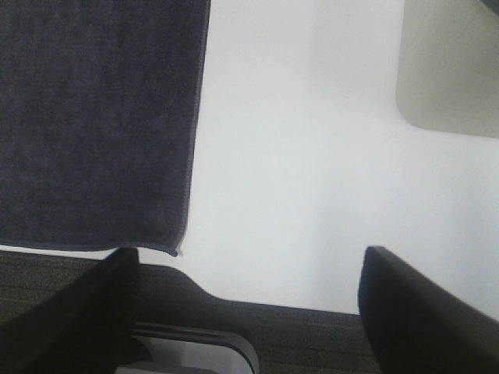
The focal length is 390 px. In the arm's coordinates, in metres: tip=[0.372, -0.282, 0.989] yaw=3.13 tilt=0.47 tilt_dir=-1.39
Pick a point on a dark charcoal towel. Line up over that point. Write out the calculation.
Dark charcoal towel: pixel (101, 75)
Going straight down, the gripper lands at: (268, 232)
Gap right in the picture ≈ -0.180 m
Gap up in the picture ≈ 0.165 m
Picture right, in the arm's axes = (cos(yaw), sin(yaw)) = (cos(3.13), sin(3.13)) = (-1.000, 0.012)
Picture up, in the arm's axes = (-sin(yaw), cos(yaw)) = (-0.012, -1.000)
Move = gap right × picture right + gap up × picture up = -0.180 × (-1.000, 0.012) + 0.165 × (-0.012, -1.000) = (0.178, -0.167) m
Goal = tip + move = (0.372, -0.282) + (0.178, -0.167) = (0.550, -0.449) m
Length of the move = √(0.178² + (-0.167)²) = 0.244 m
Lined up already (within 0.02 m)? 0.244 ≥ 0.02, so no
